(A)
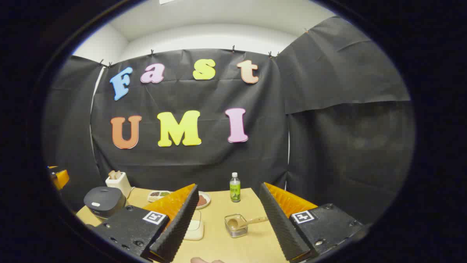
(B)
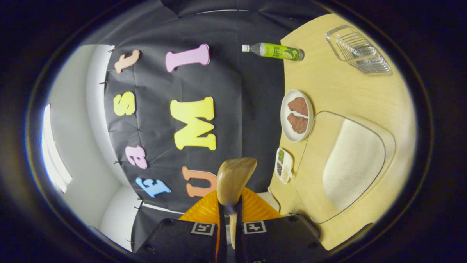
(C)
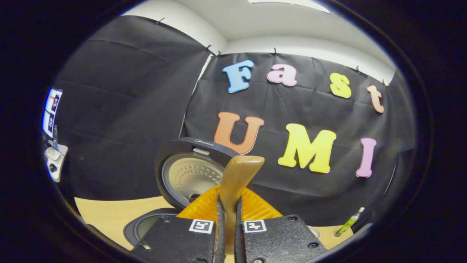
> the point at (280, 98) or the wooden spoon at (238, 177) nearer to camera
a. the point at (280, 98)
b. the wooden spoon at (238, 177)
b. the wooden spoon at (238, 177)
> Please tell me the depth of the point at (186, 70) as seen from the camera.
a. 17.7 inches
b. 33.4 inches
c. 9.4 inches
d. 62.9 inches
b. 33.4 inches
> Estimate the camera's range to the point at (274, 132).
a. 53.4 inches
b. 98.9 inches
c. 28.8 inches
c. 28.8 inches
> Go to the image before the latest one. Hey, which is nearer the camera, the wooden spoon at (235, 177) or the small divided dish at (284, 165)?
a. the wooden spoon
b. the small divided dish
a. the wooden spoon
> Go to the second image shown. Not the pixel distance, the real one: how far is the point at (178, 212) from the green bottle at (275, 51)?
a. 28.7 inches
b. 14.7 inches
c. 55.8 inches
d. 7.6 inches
c. 55.8 inches
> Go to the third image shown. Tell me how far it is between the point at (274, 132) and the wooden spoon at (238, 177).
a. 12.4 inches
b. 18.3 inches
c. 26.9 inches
c. 26.9 inches
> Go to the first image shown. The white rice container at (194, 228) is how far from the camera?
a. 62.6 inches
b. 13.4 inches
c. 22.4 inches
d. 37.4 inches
b. 13.4 inches
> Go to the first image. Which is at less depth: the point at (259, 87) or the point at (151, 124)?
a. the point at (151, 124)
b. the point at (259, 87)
a. the point at (151, 124)
